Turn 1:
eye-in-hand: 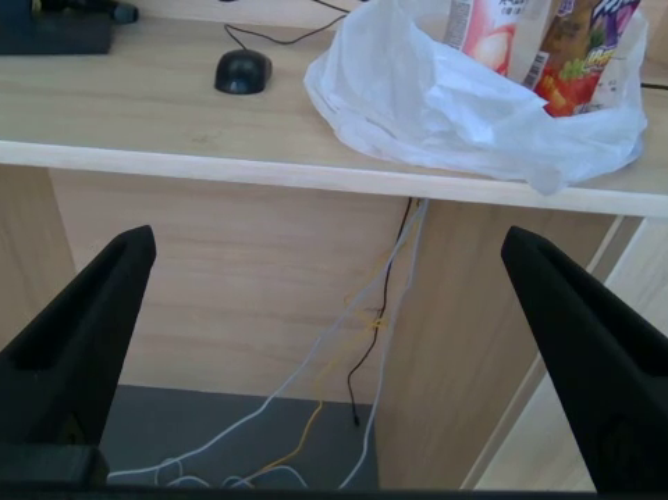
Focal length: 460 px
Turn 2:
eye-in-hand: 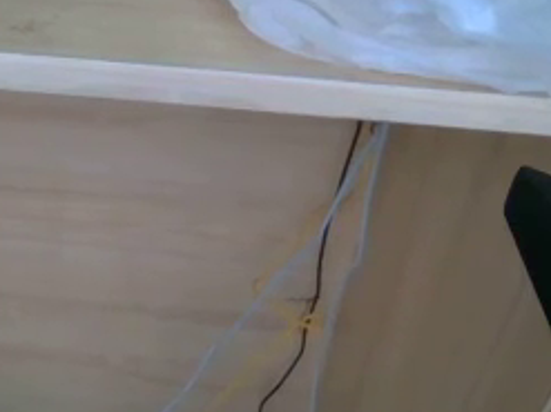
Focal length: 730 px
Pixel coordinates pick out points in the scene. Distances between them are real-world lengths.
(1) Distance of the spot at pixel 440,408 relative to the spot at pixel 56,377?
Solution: Best guess: 73.0 centimetres.
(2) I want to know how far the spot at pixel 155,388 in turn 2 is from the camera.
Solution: The camera is 122.0 centimetres from the spot at pixel 155,388 in turn 2.
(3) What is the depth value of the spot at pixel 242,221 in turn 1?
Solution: Estimated at 93.8 centimetres.
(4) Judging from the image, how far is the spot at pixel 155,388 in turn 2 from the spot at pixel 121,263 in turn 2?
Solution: Roughly 29.0 centimetres.
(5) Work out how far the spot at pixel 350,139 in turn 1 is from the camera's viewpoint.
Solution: It's about 37.7 centimetres away.
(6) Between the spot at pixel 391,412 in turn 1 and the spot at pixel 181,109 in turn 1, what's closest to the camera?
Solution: The spot at pixel 181,109 in turn 1, it seems.
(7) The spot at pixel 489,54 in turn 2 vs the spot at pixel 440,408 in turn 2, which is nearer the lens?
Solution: the spot at pixel 489,54 in turn 2
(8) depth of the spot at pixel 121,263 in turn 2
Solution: It's roughly 104.1 centimetres from the lens.
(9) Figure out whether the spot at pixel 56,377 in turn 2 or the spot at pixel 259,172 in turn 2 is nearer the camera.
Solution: The spot at pixel 259,172 in turn 2 is the nearer one.
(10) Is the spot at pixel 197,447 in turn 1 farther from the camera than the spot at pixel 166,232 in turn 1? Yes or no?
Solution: yes
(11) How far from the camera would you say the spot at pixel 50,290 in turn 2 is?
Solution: About 106.9 centimetres from the camera.
